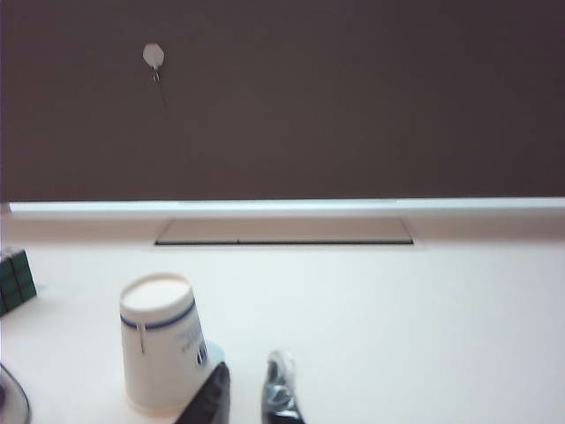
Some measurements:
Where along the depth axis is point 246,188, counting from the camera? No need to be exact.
676 mm.
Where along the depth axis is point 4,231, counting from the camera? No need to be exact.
642 mm.
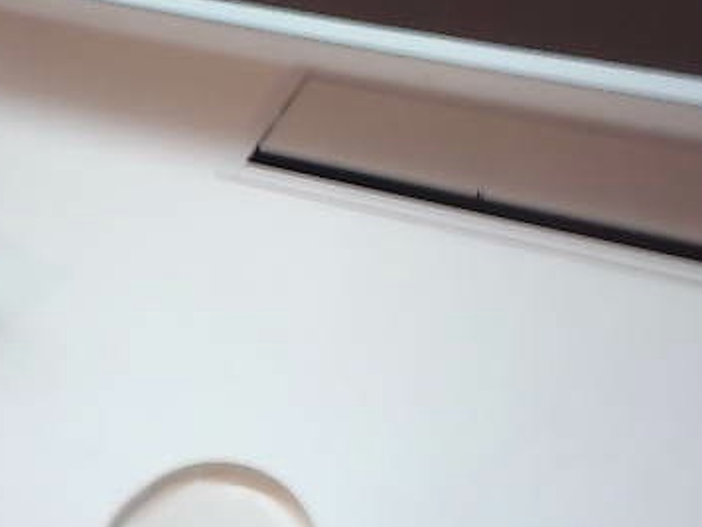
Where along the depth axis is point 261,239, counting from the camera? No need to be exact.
422 mm.
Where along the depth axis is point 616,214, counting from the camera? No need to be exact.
443 mm.
